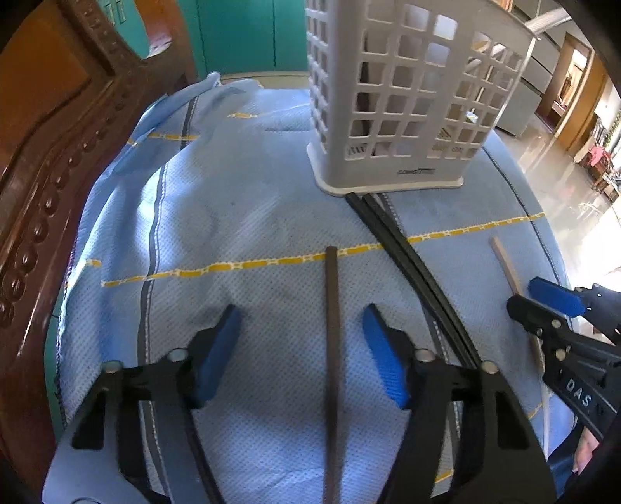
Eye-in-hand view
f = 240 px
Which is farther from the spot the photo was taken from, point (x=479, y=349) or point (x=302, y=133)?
Point (x=302, y=133).
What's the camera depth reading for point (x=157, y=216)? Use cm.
About 14.4 cm.
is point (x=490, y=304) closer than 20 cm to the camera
Yes.
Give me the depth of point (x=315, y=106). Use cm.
About 13.7 cm.
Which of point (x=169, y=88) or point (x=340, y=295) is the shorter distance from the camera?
Point (x=340, y=295).
